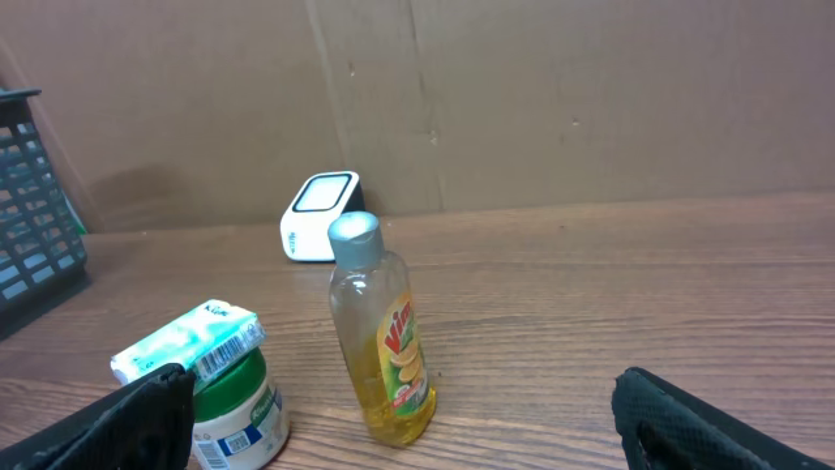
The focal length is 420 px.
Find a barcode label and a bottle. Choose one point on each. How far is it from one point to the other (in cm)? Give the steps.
Barcode label: at (206, 451), depth ≈ 27.7 cm
Bottle: at (372, 308), depth ≈ 25.4 cm
Offset in the image plane ≈ 14.9 cm
Depth offset = 27.7 - 25.4 = 2.3 cm
Distance = √(offset in the image plane² + depth offset²) = √(14.9² + 2.3²) = 15.1 cm
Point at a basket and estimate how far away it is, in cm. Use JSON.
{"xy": [42, 248], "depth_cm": 57.1}
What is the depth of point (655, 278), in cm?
41.0
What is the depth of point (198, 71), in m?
0.662
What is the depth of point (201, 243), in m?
0.724
